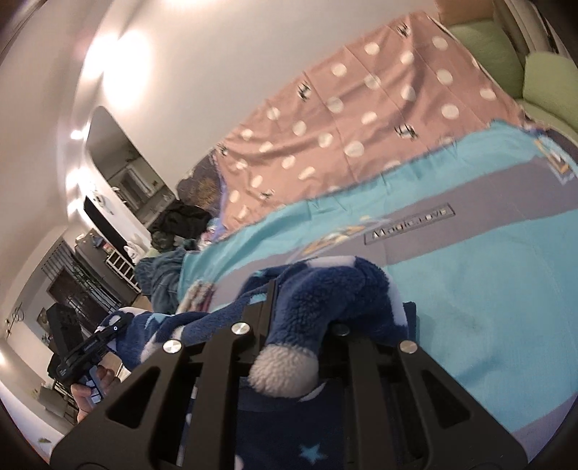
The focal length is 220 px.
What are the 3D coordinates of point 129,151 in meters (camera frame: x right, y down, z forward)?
(-2.810, -1.373, 2.997)

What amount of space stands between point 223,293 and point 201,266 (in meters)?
0.41

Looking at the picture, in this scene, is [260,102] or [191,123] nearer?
[260,102]

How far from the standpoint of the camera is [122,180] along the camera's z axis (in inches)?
116.12

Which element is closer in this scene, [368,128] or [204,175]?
[368,128]

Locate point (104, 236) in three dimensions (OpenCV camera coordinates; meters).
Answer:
(-3.603, 0.145, 3.209)

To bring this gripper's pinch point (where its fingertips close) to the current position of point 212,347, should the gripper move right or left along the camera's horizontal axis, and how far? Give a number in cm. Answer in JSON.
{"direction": "left", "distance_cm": 2.9}

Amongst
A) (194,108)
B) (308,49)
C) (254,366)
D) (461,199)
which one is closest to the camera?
(254,366)

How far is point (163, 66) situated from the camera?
1055mm

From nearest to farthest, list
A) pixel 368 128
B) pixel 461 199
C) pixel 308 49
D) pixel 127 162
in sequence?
1. pixel 461 199
2. pixel 368 128
3. pixel 308 49
4. pixel 127 162

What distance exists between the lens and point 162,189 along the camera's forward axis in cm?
349.2

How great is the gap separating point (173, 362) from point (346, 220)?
55.5cm

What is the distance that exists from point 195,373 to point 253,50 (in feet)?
4.39

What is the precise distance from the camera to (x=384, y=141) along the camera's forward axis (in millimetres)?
649

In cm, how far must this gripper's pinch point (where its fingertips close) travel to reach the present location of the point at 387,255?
22.9

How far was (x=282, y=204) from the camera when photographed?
78.3cm

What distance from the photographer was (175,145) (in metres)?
1.46

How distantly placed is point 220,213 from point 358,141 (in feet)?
2.71

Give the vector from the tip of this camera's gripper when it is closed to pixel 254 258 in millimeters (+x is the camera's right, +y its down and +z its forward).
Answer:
(-107, 51, 543)

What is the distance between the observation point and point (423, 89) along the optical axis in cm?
59.5

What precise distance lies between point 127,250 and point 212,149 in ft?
8.67

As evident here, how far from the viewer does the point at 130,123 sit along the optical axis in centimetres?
143.7

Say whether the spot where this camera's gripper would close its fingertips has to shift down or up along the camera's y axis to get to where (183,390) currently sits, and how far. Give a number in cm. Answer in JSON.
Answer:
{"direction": "down", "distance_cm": 1.9}

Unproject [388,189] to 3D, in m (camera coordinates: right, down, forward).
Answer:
(0.269, -0.107, 0.553)

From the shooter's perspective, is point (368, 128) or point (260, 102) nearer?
point (368, 128)

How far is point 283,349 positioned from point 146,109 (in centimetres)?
196.2

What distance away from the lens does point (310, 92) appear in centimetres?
88.2
